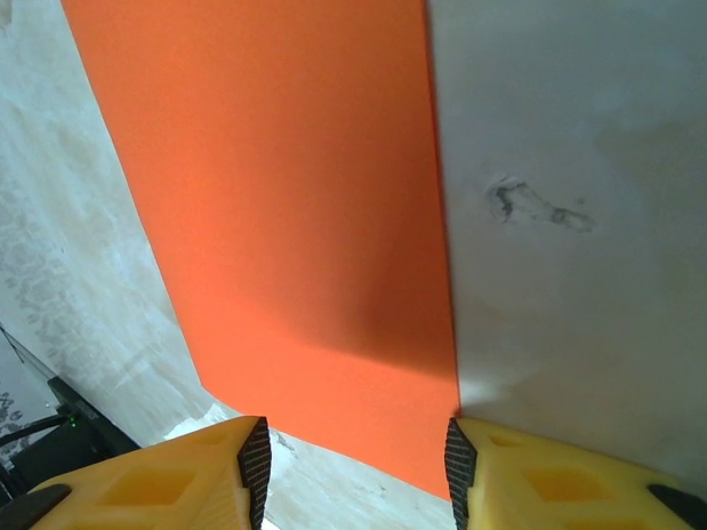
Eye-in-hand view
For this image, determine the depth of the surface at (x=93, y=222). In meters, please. 0.174 meters
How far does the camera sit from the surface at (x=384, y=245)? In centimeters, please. 8.0 centimeters
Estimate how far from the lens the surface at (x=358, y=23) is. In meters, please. 0.063 meters
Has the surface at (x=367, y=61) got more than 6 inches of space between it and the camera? no
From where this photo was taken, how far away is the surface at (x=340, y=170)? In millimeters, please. 78 millimeters
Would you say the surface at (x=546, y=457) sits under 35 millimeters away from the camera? no
